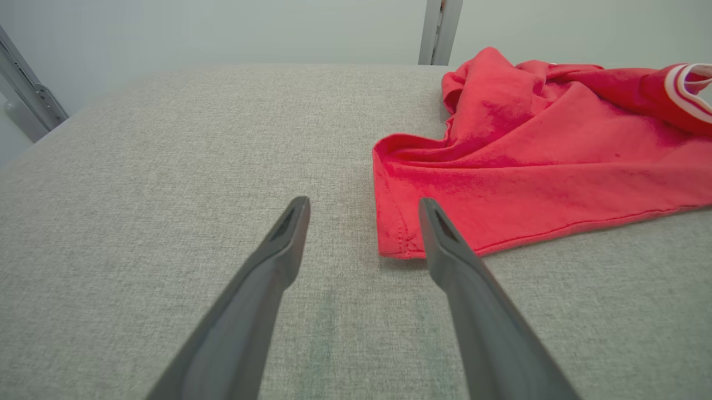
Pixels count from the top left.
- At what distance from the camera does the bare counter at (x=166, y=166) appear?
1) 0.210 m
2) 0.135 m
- 1
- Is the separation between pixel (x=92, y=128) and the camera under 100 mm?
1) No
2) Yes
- 1
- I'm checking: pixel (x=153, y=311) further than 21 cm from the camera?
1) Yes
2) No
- 2
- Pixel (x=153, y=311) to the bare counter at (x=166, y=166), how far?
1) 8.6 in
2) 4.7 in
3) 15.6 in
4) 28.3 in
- 2
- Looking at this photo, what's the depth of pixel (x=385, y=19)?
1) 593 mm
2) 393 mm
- 1
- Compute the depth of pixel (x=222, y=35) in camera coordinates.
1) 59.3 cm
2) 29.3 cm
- 1
